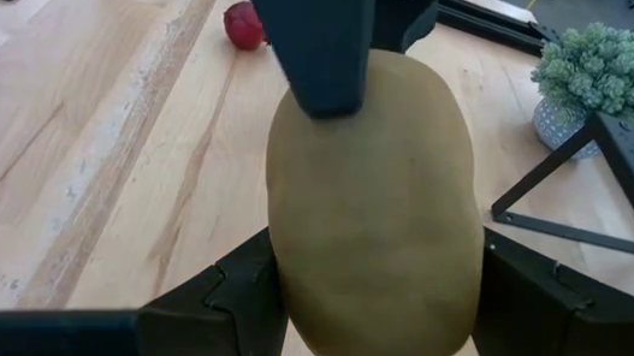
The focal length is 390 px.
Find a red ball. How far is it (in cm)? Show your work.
Position in the image: (246, 34)
Opposite edges: (234, 5), (253, 49)
Span in the image = √((253 − 234)² + (49 − 5)²) = 48 px
Actual span ≈ 4.8 cm
Distance = focal length × actual span ÷ span in the image = 390 × 4.8 ÷ 48 = 39.0 cm
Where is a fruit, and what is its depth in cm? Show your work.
Position in the image: (375, 223)
Opposite edges: (269, 227), (474, 200)
Span in the image = √((474 − 269)² + (227 − 200)²) = 207 px
Actual span ≈ 4.2 cm
Distance = focal length × actual span ÷ span in the image = 390 × 4.2 ÷ 207 = 7.9 cm
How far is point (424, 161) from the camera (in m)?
0.074
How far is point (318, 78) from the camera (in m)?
0.075
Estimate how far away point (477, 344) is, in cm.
8.8
